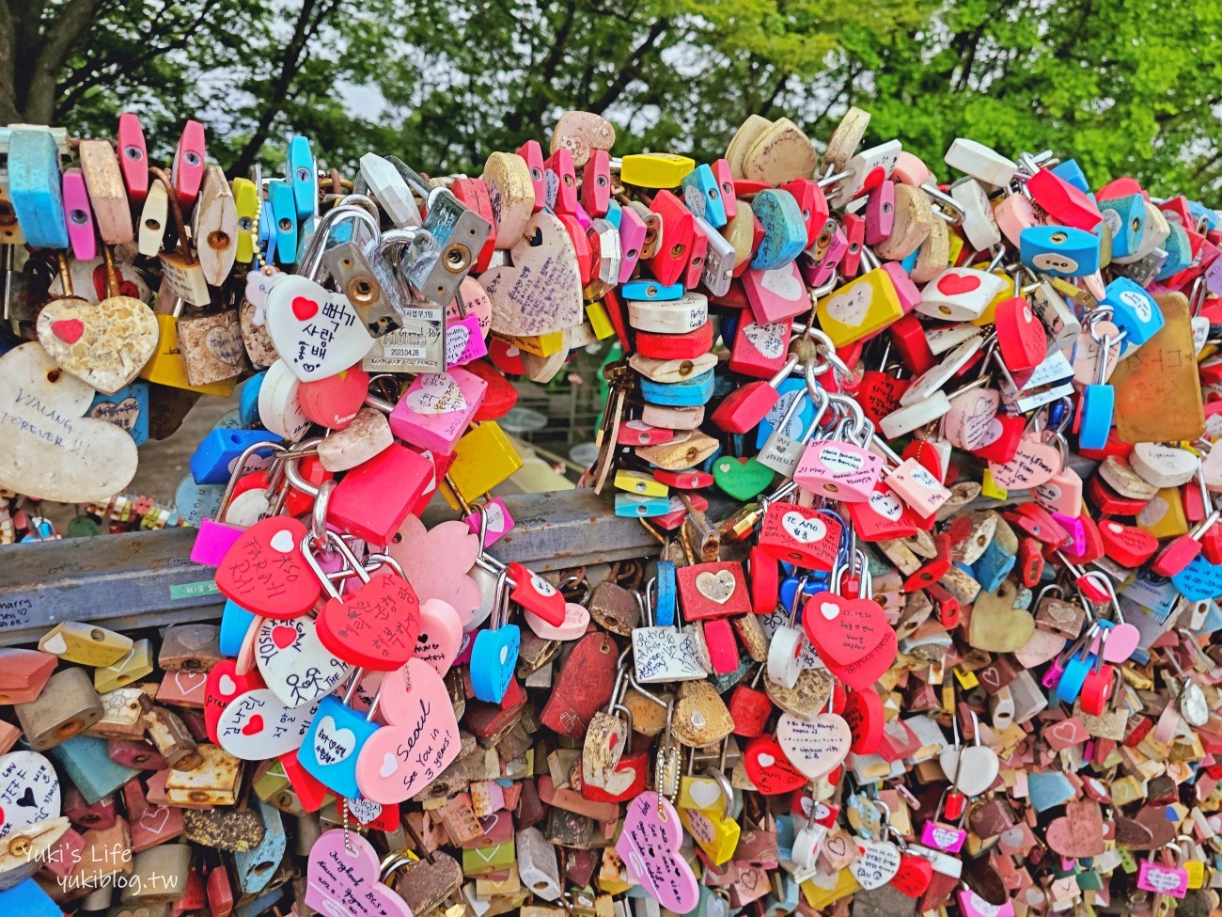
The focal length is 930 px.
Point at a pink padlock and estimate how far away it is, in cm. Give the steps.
Pixel: (438, 408)
Opposite edges: (398, 436), (481, 379)
Size in pixels = sqrt((481 - 398)^2 + (436 - 379)^2) = 101 px
Real size ≈ 4.5 cm
Distance = focal length * real size / size in pixels = 930 * 4.5 / 101 = 41.4 cm
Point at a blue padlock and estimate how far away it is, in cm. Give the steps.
Pixel: (37, 187)
Opposite edges: (25, 127), (48, 247)
Size in pixels = sqrt((48 - 25)^2 + (247 - 127)^2) = 122 px
Real size ≈ 4.5 cm
Distance = focal length * real size / size in pixels = 930 * 4.5 / 122 = 34.3 cm
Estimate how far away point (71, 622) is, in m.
0.417
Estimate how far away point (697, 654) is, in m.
0.527
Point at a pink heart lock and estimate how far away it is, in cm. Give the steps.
Pixel: (408, 736)
Opposite edges: (386, 805), (431, 667)
Size in pixels = sqrt((431 - 386)^2 + (805 - 667)^2) = 145 px
Real size ≈ 6.6 cm
Distance = focal length * real size / size in pixels = 930 * 6.6 / 145 = 42.3 cm
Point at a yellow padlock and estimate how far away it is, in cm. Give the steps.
Pixel: (175, 365)
Opposite edges: (157, 343), (227, 398)
Size in pixels = sqrt((227 - 157)^2 + (398 - 343)^2) = 89 px
Real size ≈ 3.7 cm
Distance = focal length * real size / size in pixels = 930 * 3.7 / 89 = 38.7 cm
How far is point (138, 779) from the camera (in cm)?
45.3
